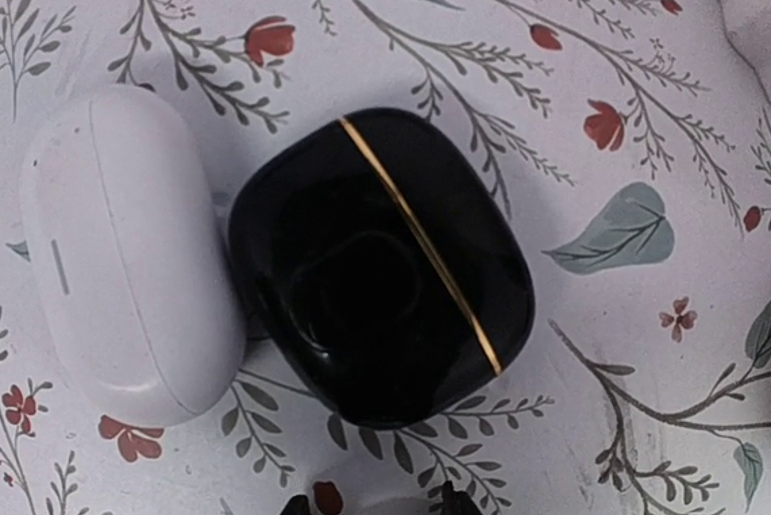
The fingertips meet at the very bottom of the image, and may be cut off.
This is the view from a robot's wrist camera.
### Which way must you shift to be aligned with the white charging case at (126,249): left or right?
left

